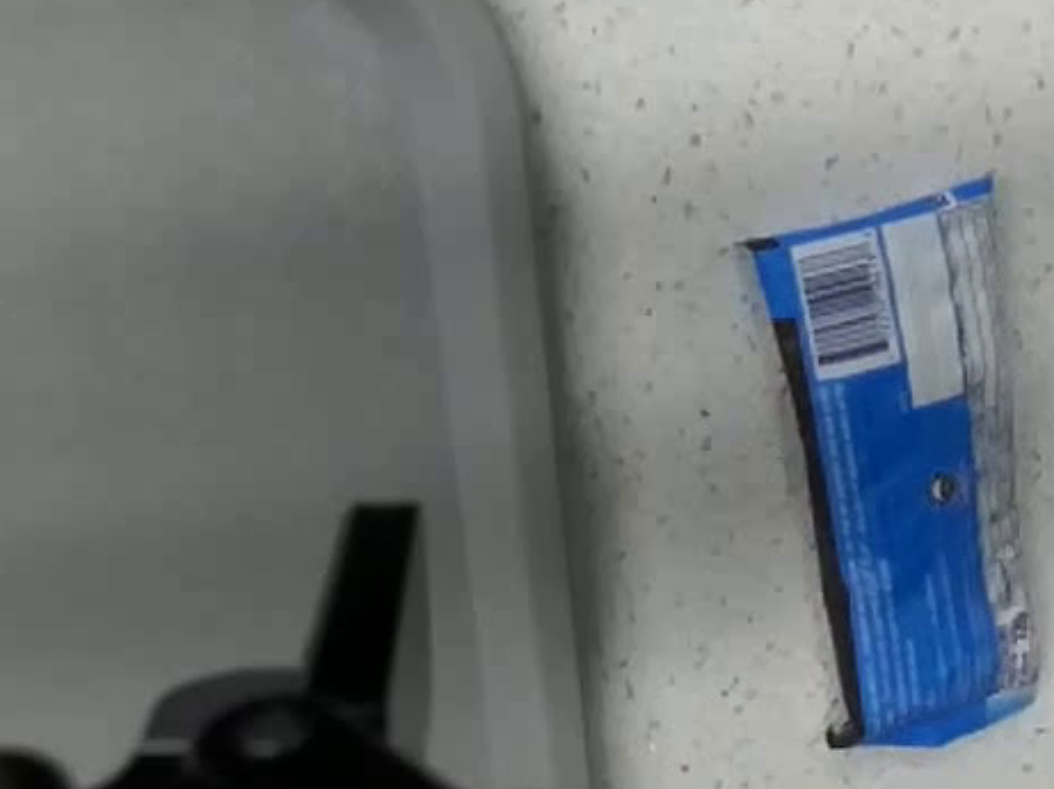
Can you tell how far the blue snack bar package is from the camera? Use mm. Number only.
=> 355
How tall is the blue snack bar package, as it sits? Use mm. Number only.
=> 19
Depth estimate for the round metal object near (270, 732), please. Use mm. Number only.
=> 111
